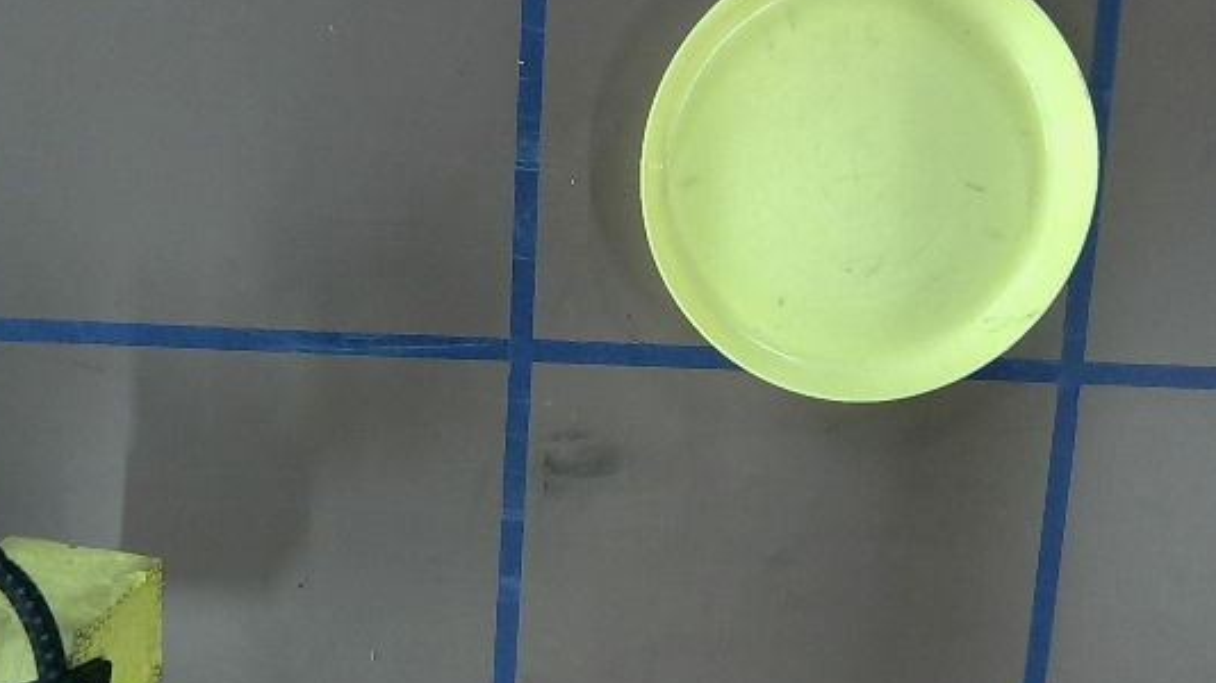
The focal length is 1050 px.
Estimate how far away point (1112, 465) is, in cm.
46.1
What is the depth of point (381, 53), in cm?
43.7
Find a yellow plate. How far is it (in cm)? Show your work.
Location: (871, 144)
Edges: (643, 169), (1096, 169)
Apparent size = 1096 − 643 = 453 px
Real size ≈ 18.4 cm
Depth = focal length × real size ÷ apparent size = 1050 × 18.4 ÷ 453 = 42.6 cm
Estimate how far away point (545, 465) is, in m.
0.461
